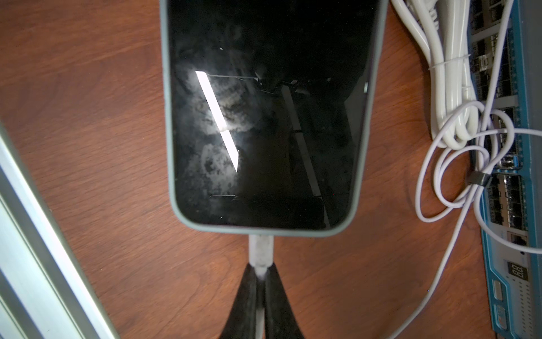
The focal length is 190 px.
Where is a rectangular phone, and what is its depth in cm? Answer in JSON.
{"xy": [270, 68], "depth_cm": 6.6}
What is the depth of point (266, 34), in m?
0.064
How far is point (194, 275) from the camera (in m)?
0.160
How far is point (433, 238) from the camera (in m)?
0.221
